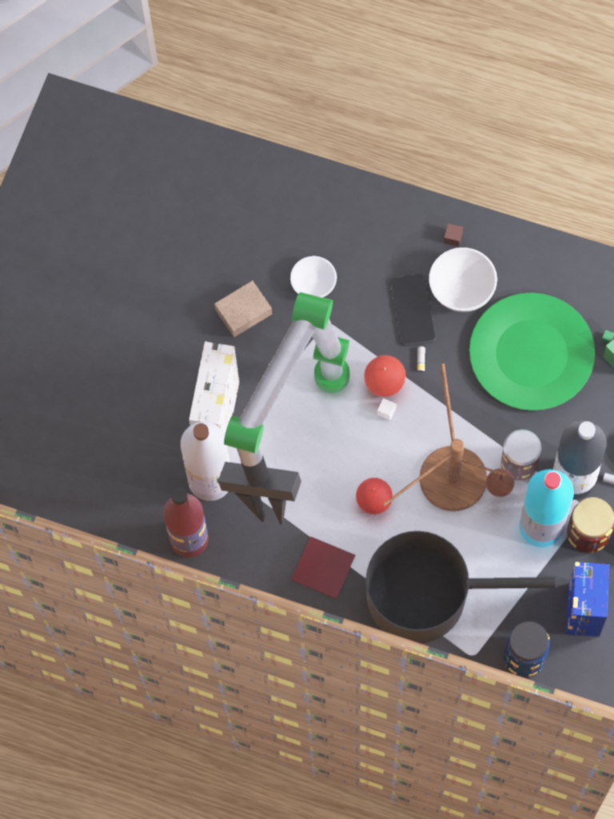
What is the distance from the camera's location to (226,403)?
486.6cm

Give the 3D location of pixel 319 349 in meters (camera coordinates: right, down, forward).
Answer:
(0.024, -0.117, 4.784)

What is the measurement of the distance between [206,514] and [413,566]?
0.43 meters

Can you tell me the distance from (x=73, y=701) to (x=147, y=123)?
139.5 centimetres

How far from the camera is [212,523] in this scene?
493.8cm

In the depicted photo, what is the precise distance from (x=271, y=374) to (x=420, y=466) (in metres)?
0.65

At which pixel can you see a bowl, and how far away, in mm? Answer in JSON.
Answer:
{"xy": [313, 276], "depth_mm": 5102}

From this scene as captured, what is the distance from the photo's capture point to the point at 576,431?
4692mm

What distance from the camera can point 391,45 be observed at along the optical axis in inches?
247.13

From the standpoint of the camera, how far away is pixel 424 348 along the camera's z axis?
5.05 meters

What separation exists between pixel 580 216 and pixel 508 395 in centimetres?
123.2

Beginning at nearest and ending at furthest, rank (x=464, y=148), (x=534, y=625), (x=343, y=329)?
(x=534, y=625)
(x=343, y=329)
(x=464, y=148)

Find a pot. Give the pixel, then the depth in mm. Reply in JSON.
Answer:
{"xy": [426, 585], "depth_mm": 4883}

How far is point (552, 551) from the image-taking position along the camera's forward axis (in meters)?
4.91

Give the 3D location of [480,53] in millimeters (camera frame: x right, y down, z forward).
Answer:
(438, -900, 6264)

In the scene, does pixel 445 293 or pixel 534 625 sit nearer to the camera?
pixel 534 625

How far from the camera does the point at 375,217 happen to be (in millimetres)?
5147

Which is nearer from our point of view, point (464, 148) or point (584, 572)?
point (584, 572)

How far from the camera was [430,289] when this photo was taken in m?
5.09
